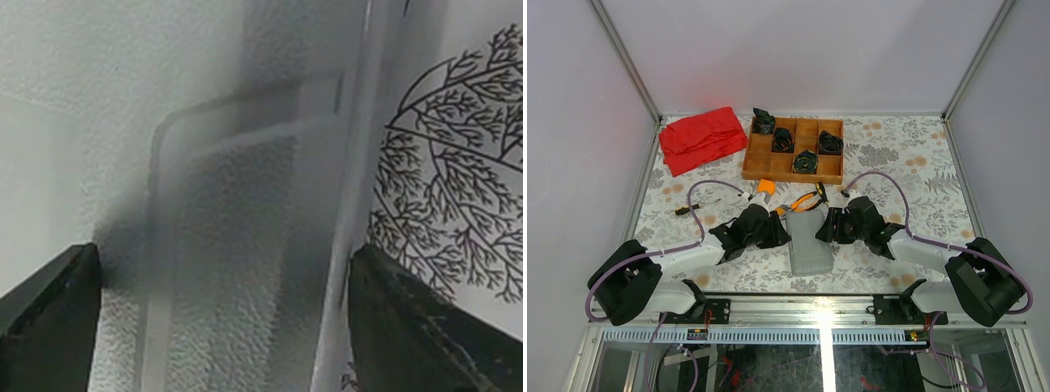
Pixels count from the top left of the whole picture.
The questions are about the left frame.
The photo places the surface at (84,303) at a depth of thirteen centimetres.
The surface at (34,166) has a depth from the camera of fifteen centimetres.
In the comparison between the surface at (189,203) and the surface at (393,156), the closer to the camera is the surface at (189,203).
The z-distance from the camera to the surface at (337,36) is twelve centimetres.
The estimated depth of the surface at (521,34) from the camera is fourteen centimetres.
